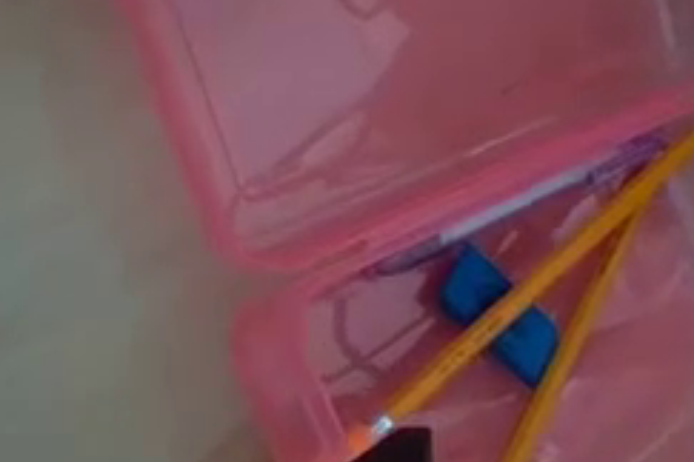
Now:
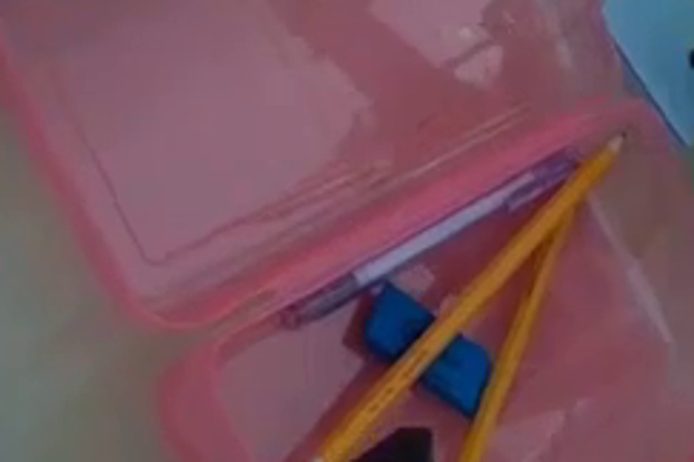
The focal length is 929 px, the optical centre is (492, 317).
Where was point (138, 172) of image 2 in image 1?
[240, 106]
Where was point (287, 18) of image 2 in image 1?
out of view
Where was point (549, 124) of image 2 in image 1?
[643, 100]
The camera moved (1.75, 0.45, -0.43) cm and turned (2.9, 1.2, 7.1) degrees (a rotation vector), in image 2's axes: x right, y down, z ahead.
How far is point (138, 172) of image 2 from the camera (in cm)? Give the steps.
In image 1: (240, 106)
Lens distortion: small
Without the rotation = (240, 106) rotated by (-2.9, -1.2, -7.1) degrees = (200, 187)
Parallax in x = 200 - 138 = 62 px
Pixels from centre = 200 - 492 = -292 px
Depth = (focal length × move right - pixels from centre × move ahead) / parallax = (929 × 1.75 - (-292) × (-0.43)) / 62 = (1625.75 - 125.56) / 62 = 1500.19 / 62 = 24.2 cm
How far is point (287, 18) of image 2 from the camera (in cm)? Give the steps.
In image 1: out of view, so can't triangulate
Depth ≈ 27.4 cm
